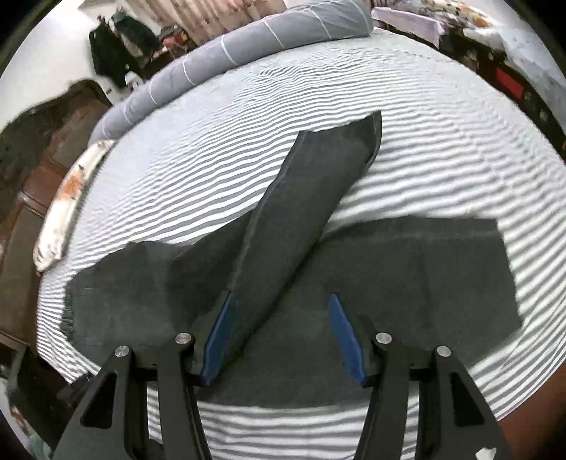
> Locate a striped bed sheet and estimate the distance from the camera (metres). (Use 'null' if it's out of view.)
x=442, y=159, 0.21 m
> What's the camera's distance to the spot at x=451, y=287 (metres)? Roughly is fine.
0.16
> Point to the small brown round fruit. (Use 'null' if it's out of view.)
null
